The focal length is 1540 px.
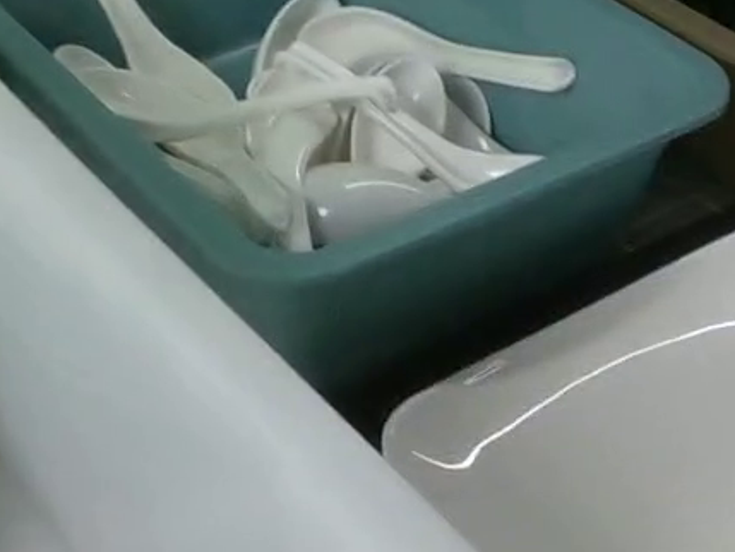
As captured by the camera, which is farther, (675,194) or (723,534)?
(675,194)

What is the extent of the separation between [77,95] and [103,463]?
0.619 ft

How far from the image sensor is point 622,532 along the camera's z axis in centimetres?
53.7

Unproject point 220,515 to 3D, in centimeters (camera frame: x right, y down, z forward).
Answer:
(-3.9, 6.4, 41.0)

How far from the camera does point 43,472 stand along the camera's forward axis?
52.9cm

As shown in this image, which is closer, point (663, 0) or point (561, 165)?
point (561, 165)

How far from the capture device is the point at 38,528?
0.543m

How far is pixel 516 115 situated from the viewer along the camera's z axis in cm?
70.5

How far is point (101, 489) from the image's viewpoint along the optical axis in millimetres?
482

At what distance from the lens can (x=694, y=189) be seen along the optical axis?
71.1 centimetres

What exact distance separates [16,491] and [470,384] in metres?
0.171

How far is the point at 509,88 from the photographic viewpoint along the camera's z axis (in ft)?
2.298

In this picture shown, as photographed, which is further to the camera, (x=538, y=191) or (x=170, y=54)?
(x=170, y=54)

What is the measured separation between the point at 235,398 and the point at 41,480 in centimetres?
17.0

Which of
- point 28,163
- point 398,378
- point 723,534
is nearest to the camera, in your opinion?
point 28,163

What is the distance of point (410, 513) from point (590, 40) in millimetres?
355

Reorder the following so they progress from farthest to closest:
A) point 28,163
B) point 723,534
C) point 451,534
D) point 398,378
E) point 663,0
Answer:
1. point 663,0
2. point 398,378
3. point 723,534
4. point 28,163
5. point 451,534

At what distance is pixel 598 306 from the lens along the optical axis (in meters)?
0.611

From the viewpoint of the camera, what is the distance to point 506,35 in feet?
2.322

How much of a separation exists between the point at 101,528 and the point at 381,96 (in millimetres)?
244

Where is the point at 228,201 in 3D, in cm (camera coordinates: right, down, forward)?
(-5.8, -3.1, 64.0)

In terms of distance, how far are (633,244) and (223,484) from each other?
31.7 centimetres

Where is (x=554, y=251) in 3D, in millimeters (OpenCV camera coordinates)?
(74, -10, 615)
